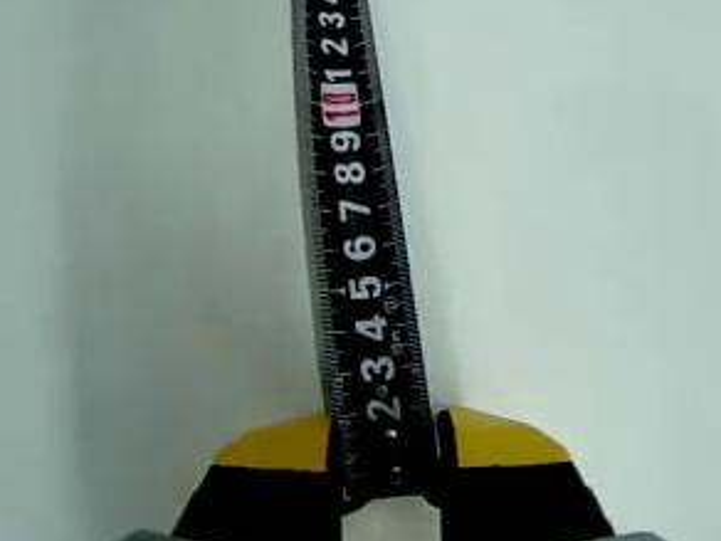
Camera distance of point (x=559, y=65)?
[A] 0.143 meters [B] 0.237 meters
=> [A]
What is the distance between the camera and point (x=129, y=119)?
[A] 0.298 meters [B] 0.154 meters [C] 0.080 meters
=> [B]
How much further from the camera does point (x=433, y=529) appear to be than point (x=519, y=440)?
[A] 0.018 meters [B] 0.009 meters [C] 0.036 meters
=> [C]
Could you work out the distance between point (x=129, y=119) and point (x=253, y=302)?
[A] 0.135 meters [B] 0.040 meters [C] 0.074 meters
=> [C]
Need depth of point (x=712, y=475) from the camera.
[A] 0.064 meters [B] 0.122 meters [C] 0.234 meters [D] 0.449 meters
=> [B]
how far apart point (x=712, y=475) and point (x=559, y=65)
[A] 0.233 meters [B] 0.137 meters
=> [B]
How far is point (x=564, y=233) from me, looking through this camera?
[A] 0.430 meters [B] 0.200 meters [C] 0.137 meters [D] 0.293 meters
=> [C]
